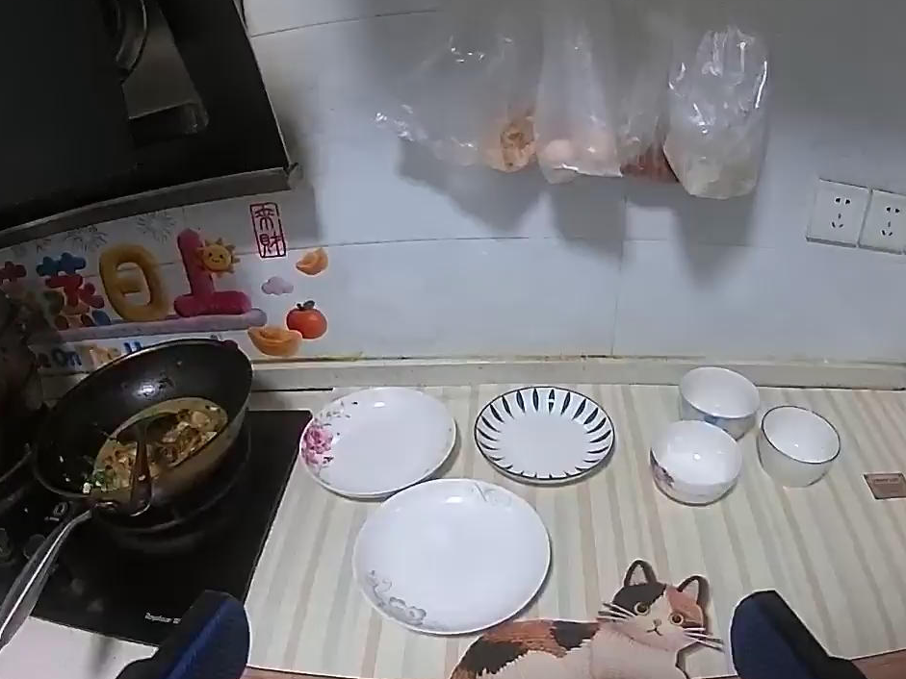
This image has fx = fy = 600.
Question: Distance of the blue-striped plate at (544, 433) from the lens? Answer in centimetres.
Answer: 79.7 centimetres

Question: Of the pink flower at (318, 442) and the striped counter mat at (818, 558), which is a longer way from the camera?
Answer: the pink flower

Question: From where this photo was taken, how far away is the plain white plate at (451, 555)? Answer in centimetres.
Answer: 65.4 centimetres

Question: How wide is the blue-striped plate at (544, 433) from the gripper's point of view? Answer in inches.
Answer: 7.4 inches

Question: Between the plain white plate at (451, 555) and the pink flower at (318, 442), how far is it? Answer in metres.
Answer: 0.256 metres

